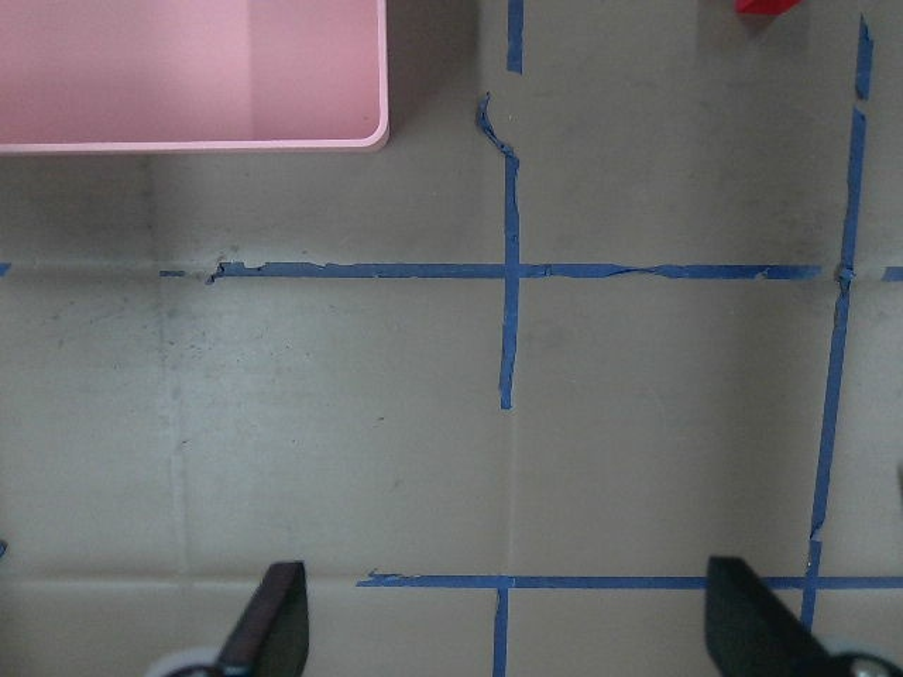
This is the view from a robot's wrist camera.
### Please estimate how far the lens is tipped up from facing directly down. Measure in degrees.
9

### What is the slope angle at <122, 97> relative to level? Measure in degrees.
2

